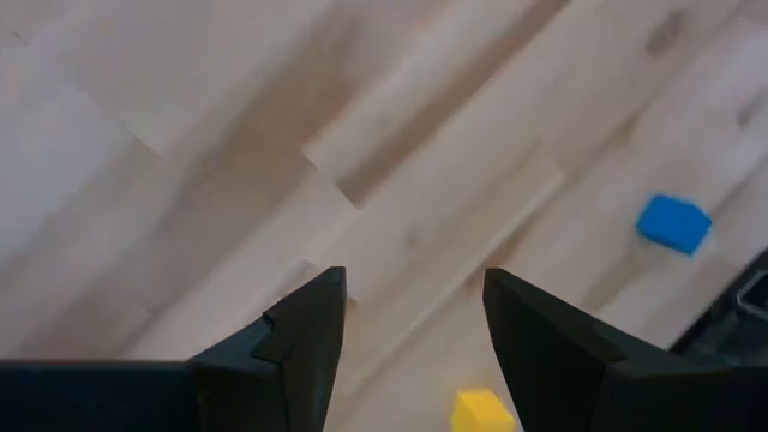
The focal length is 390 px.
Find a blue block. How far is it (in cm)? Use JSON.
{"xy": [673, 225], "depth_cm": 27.5}
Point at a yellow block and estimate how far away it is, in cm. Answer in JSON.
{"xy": [481, 412], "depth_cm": 27.6}
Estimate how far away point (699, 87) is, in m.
0.276
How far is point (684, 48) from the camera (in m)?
0.261
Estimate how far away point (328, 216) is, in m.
0.212
